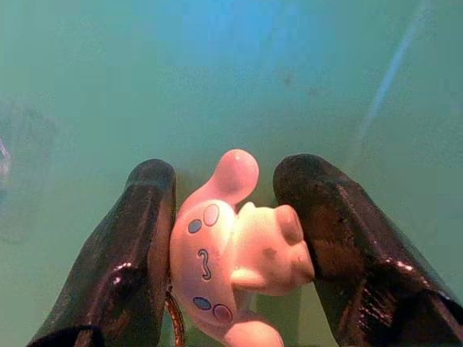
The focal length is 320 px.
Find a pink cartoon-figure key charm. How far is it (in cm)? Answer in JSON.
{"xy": [229, 255], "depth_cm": 7.8}
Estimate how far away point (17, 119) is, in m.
0.129
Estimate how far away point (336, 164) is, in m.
0.109
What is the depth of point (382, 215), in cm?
6.8
